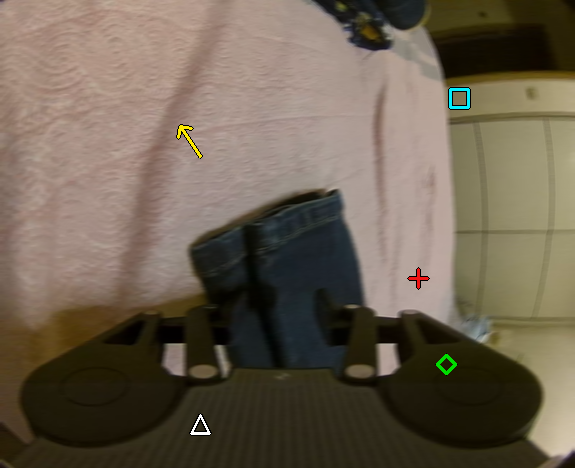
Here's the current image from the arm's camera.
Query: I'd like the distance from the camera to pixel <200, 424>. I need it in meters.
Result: ~0.046 metres
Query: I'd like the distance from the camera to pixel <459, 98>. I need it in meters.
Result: ~1.407 metres
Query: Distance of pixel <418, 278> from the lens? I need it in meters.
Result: ~0.502 metres
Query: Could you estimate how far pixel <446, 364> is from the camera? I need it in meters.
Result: ~0.060 metres
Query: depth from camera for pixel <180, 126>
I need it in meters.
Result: ~0.109 metres
